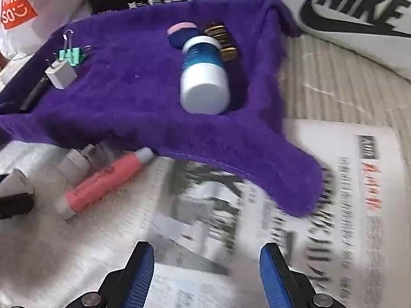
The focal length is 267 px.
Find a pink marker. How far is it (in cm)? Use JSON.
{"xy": [103, 183], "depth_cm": 18.7}
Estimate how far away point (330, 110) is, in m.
0.202
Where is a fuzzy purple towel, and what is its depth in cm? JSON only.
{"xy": [131, 103], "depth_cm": 23.7}
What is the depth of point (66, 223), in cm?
18.7
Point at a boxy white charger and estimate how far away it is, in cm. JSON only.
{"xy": [60, 75], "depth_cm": 26.5}
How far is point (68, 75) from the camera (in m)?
0.275
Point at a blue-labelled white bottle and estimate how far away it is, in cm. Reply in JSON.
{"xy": [205, 77], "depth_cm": 18.5}
